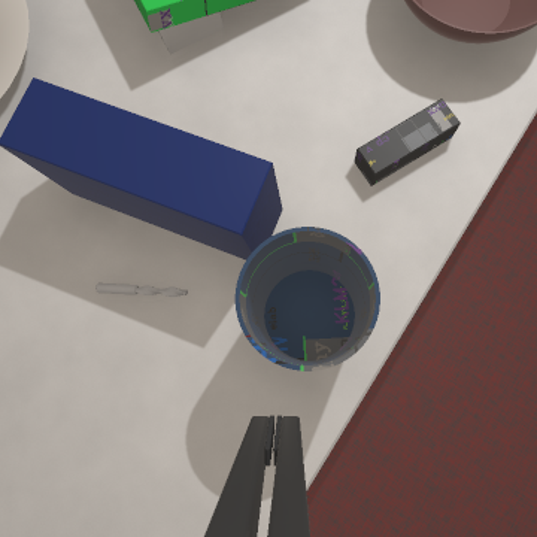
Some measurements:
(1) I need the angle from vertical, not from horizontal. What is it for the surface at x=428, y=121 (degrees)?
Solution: 90°
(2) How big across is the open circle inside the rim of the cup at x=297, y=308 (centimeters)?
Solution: 6.4 centimeters
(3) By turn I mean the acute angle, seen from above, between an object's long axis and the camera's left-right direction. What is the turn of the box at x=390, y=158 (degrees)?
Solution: 31°
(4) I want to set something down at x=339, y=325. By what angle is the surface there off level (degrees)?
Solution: 0°
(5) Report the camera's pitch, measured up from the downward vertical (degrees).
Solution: 12°
